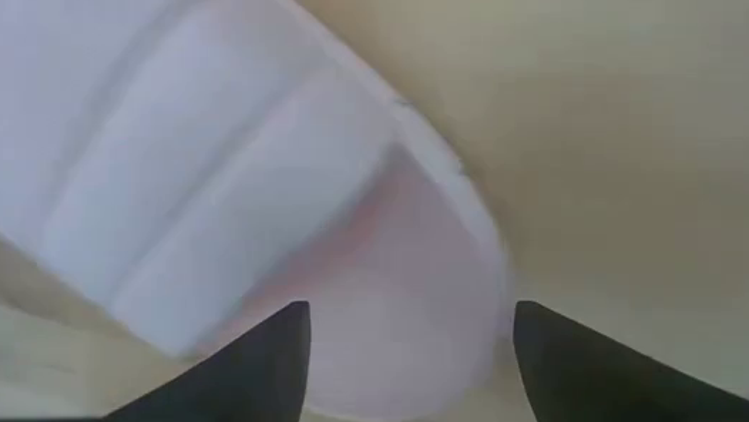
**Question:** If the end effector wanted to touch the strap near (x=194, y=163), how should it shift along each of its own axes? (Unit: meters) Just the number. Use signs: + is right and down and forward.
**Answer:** (-0.054, -0.033, 0.015)

